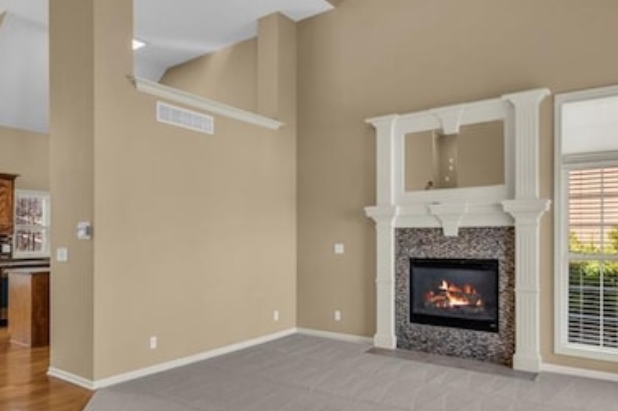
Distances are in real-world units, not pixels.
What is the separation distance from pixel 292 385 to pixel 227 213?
2174 mm

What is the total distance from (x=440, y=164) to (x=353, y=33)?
209cm

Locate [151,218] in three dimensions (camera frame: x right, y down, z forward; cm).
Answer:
(-155, 13, 469)

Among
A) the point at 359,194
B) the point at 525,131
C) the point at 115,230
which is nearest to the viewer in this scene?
the point at 115,230

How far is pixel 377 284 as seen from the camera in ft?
19.9

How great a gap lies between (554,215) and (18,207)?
25.1ft

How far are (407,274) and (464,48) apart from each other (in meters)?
2.57

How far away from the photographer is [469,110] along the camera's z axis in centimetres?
572

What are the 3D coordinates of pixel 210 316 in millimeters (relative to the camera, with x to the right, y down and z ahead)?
(-1099, 1238, 5319)

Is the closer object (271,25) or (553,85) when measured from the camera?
(553,85)

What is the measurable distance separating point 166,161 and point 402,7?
3.44m

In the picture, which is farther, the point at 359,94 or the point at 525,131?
the point at 359,94

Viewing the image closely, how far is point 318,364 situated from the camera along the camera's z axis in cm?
511

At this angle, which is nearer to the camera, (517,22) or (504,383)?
(504,383)

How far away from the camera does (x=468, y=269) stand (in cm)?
568

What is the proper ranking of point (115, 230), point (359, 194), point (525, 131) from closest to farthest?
point (115, 230)
point (525, 131)
point (359, 194)

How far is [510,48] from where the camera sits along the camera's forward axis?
5630 millimetres

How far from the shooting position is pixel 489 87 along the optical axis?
570 cm

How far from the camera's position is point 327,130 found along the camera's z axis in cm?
675

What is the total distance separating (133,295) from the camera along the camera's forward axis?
4440 millimetres

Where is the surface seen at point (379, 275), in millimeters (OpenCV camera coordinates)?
(810, 861, 6077)

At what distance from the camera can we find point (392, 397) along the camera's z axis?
4.14 metres

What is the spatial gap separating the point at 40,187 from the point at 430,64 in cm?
648
